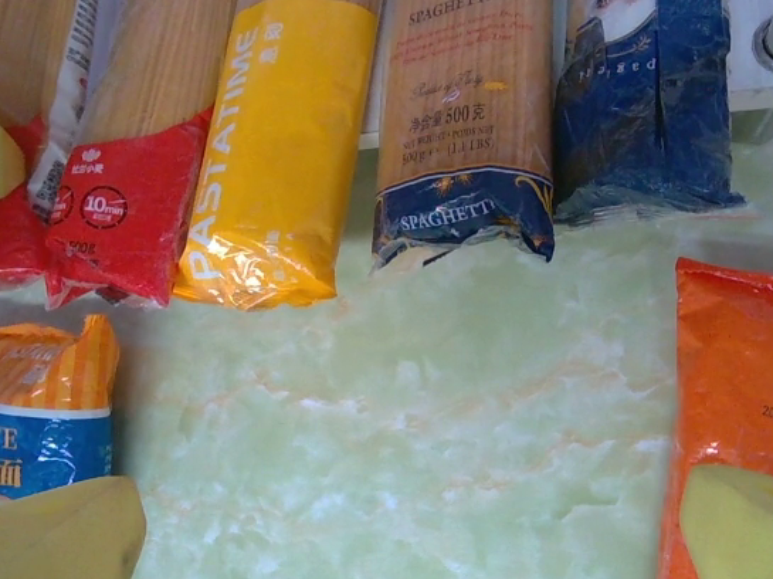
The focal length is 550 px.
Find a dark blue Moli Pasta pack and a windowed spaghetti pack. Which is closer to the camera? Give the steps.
Dark blue Moli Pasta pack: at (464, 168), depth ≈ 20.9 cm
Windowed spaghetti pack: at (273, 199), depth ≈ 24.5 cm
Compare the depths: 20.9 < 24.5
Closer: dark blue Moli Pasta pack
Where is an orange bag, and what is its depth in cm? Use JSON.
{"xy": [763, 341], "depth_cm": 21.8}
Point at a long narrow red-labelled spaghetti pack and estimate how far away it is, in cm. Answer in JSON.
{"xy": [121, 210], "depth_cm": 26.3}
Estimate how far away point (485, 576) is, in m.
0.264
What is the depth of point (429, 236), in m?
0.209
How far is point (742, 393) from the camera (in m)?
0.216
